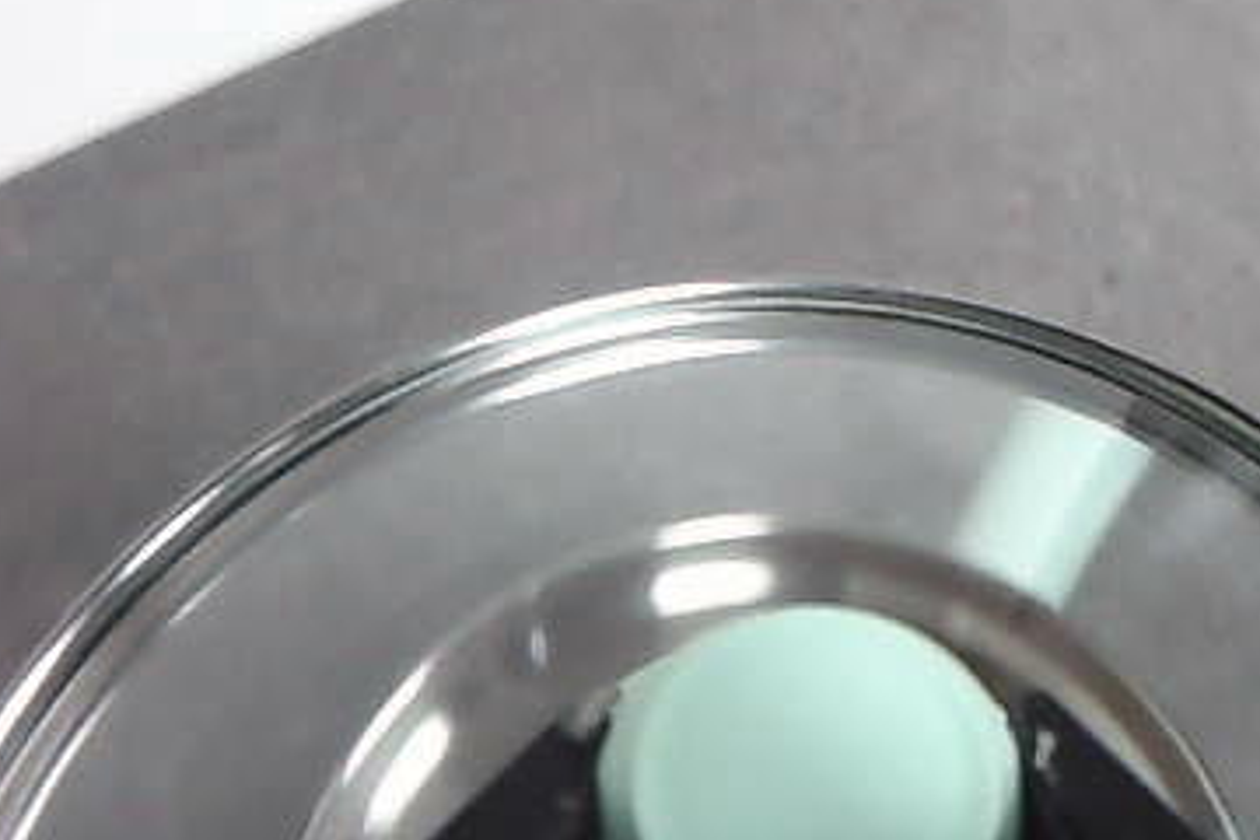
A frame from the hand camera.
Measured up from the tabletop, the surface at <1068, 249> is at 0.0 cm.
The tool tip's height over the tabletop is 27.6 cm.
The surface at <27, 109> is 1.9 cm above the tabletop.
